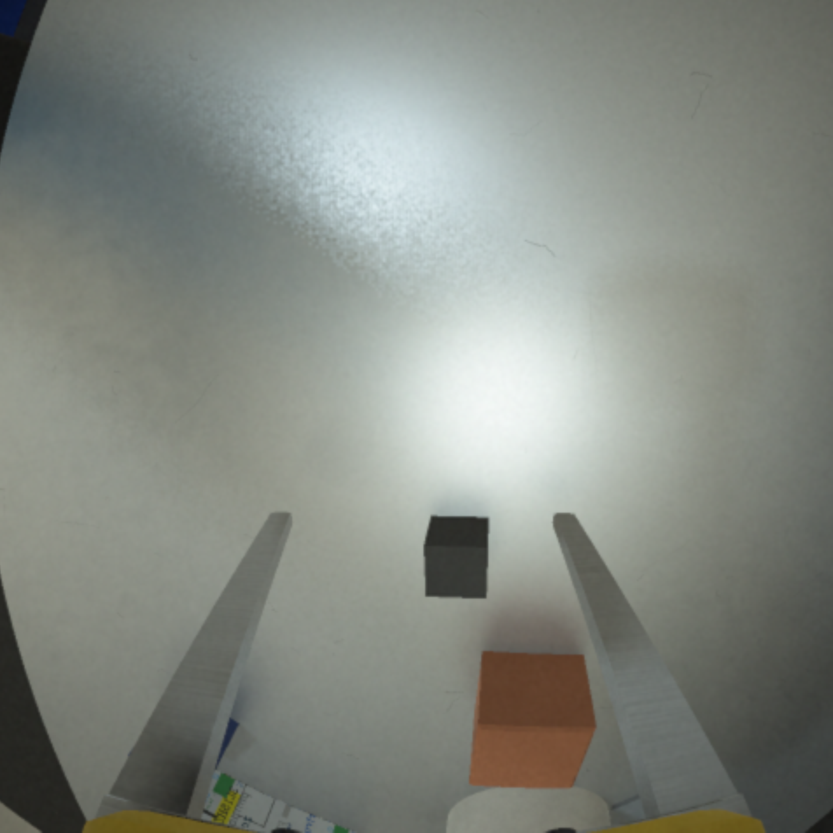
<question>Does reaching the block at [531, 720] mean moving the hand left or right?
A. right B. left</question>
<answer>A</answer>
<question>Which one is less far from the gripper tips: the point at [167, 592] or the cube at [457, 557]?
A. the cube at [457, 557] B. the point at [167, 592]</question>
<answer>A</answer>
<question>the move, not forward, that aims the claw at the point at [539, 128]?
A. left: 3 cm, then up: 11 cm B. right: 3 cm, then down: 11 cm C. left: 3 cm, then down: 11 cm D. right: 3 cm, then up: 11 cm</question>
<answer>D</answer>
